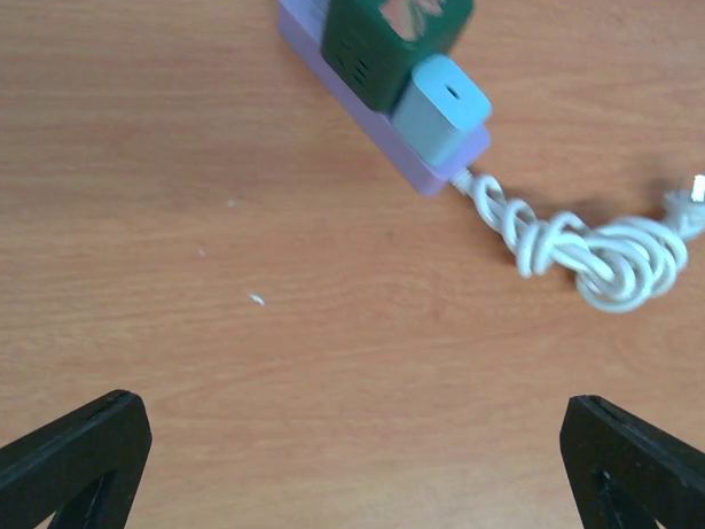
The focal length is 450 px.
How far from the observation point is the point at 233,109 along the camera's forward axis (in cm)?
28.4

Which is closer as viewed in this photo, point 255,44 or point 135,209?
point 135,209

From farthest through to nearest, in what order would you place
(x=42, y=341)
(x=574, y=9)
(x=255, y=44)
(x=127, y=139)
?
(x=574, y=9)
(x=255, y=44)
(x=127, y=139)
(x=42, y=341)

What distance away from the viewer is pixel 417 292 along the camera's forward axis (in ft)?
0.925

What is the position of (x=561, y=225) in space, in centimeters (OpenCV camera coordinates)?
(12.2, -2.3, 26.2)

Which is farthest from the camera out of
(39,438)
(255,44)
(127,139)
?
(255,44)

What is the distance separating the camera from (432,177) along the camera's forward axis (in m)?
0.270

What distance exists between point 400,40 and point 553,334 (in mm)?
203

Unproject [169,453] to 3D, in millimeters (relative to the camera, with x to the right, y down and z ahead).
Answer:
(-100, 103, 243)

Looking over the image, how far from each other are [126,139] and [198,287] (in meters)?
0.101

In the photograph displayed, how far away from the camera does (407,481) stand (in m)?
0.261

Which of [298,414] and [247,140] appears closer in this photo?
[298,414]

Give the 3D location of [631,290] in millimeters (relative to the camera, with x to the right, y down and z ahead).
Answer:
(163, 15, 260)

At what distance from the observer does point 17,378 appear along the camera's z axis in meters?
0.238

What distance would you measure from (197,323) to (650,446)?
0.232 metres

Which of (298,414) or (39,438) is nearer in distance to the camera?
(39,438)

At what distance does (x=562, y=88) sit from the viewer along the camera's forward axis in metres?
0.328

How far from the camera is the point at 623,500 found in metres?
0.081

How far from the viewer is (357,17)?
0.214 m

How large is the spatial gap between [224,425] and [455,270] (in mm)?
167

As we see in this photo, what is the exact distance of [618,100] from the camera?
334mm

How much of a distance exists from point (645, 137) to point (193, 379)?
1.172 feet

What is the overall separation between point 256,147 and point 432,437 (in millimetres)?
208
